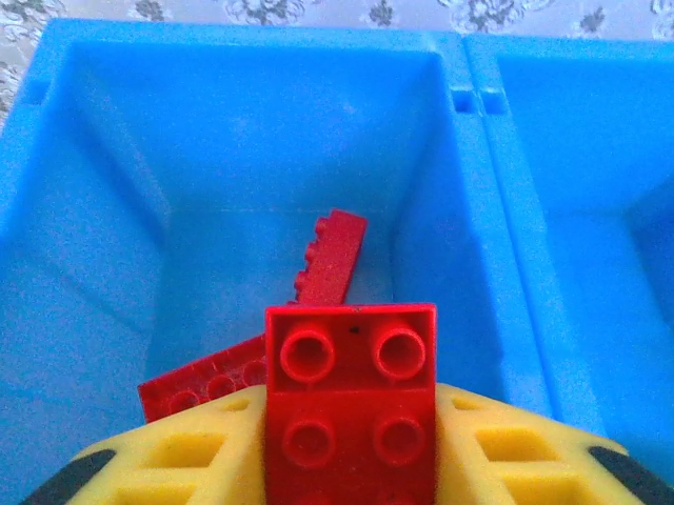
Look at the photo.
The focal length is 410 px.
Operator: Which sits closer to the camera, pixel (474, 321) or the red lego at (350, 389), in this frame?
Robot: red lego at (350, 389)
Operator: Estimate how far from the lens pixel (203, 300) is. (Unit: cm)
Robot: 21.7
Operator: Along the viewing direction, how far away is pixel (85, 25), in cm?
Robot: 14.7
Operator: So how far away from us is pixel (538, 56) in this picture, in cm?
Robot: 15.8
Operator: Camera distance of pixel (487, 188), in cm?
Robot: 12.7
Operator: What's the depth of pixel (523, 435) in this frame, in cm?
Robot: 6.9
Operator: Quick one: depth of pixel (642, 415), in cm?
Robot: 20.6
